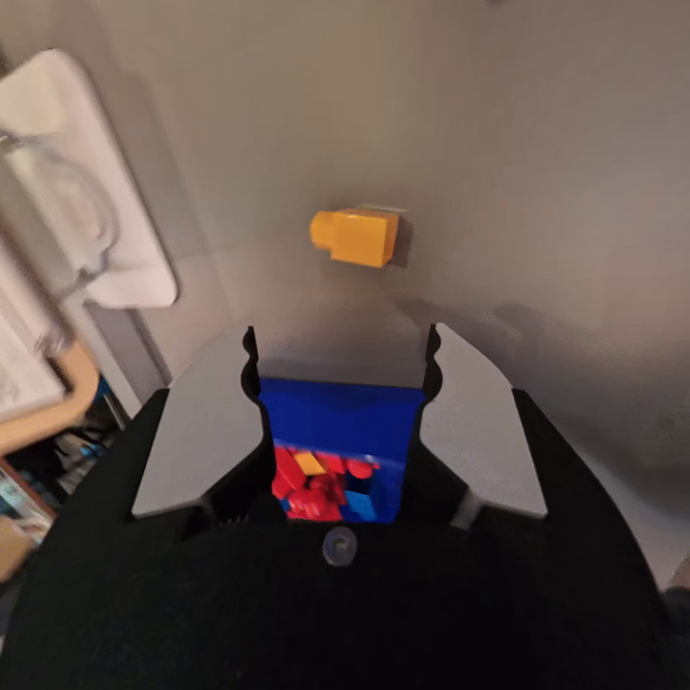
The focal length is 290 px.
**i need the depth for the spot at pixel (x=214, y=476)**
around 2.5 inches

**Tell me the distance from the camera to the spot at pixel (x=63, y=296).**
around 10.8 inches

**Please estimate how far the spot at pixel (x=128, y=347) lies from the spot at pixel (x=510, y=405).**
around 19.8 inches

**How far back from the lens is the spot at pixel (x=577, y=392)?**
around 8.7 inches

